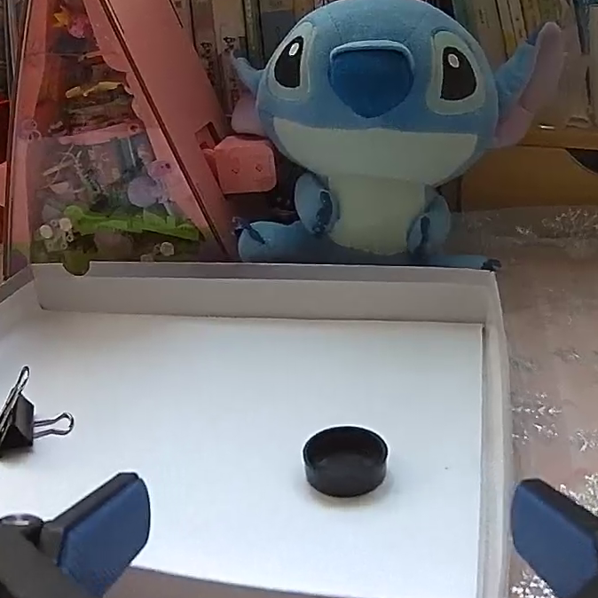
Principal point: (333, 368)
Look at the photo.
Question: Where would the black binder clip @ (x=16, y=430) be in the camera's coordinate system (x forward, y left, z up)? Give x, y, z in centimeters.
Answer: (28.2, 15.0, -5.0)

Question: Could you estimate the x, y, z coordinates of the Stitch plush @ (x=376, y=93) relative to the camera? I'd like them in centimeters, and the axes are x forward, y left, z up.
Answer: (35.3, -2.3, 12.8)

